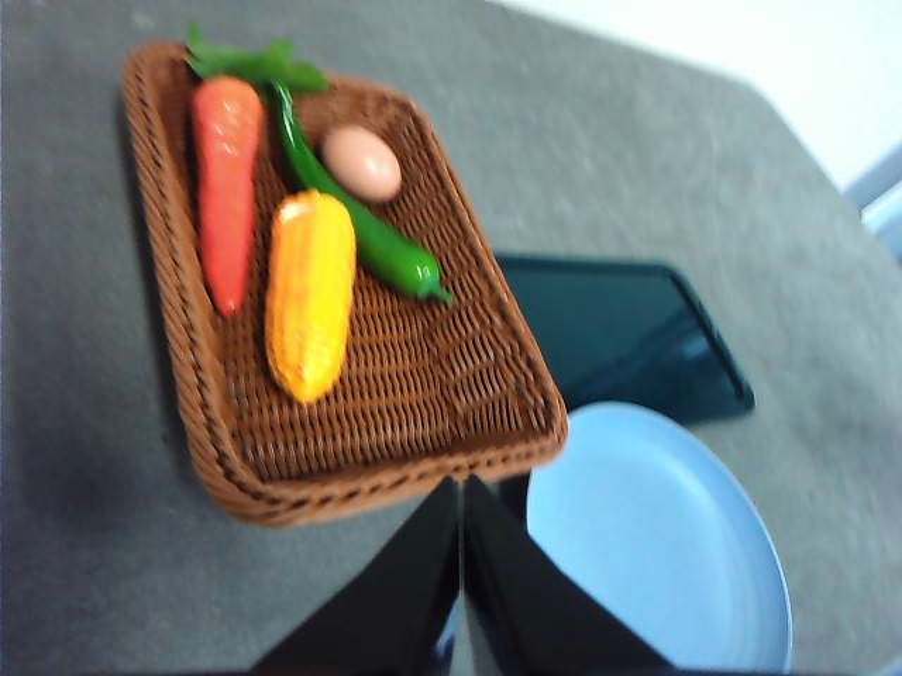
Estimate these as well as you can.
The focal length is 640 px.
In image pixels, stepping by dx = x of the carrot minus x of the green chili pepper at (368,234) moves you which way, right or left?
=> left
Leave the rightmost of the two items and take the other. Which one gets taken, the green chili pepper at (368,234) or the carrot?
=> the carrot
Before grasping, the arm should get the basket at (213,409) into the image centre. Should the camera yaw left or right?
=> left
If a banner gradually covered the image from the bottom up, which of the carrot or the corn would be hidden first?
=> the corn
